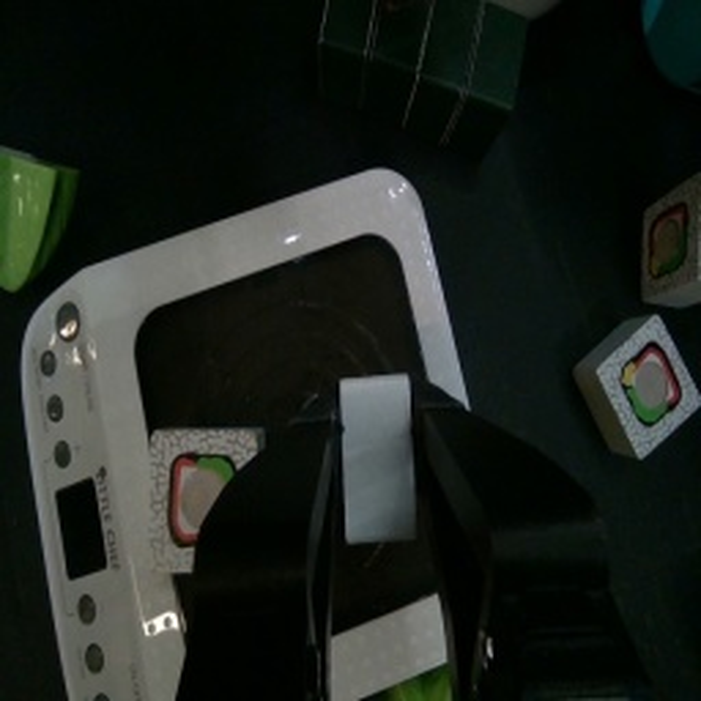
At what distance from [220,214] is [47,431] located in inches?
3.91

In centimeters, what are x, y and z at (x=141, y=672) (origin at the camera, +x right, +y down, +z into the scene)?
(-8.4, 9.7, 17.0)

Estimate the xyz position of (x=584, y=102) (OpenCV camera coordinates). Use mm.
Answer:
(118, -94, 217)

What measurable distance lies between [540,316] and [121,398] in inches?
7.46

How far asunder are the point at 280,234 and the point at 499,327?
0.106m

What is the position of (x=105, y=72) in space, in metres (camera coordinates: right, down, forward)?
(-0.117, -0.098, 0.201)

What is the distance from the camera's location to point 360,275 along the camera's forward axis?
193mm

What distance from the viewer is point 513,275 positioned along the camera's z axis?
0.674 ft

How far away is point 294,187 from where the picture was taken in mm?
202

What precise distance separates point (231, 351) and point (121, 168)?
0.084 metres

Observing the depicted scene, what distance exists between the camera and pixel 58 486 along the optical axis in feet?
0.574

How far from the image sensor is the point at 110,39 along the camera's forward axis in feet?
0.664

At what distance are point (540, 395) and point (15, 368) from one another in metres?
0.237

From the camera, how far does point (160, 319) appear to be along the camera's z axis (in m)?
0.184

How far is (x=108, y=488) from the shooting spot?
6.87 inches

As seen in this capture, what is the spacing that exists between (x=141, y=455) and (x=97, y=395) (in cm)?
2.6

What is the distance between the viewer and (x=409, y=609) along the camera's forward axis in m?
0.180

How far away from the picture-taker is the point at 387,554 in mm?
184
